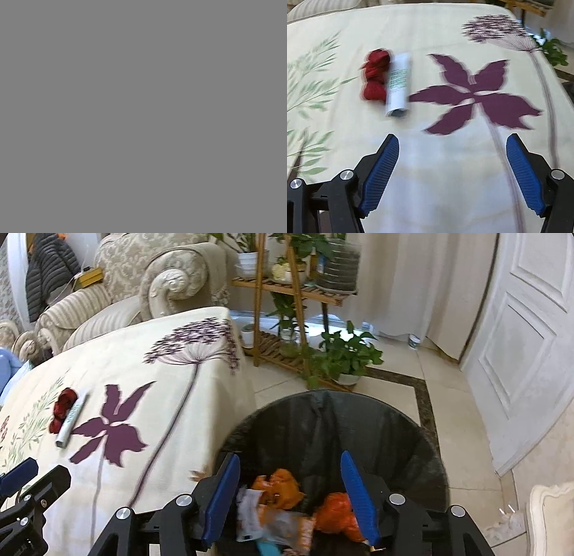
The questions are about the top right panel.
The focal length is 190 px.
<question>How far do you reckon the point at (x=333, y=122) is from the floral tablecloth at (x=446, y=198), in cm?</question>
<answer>My estimate is 13.1 centimeters.</answer>
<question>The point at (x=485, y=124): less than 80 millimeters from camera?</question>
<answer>no</answer>
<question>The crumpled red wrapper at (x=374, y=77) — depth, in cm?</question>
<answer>It's about 19.0 centimeters away.</answer>
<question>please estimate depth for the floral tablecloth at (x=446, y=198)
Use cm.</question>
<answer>It's about 13.5 centimeters away.</answer>
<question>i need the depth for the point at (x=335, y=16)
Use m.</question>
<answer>I'd estimate 0.340 meters.</answer>
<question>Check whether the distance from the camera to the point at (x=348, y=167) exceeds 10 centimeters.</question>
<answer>yes</answer>
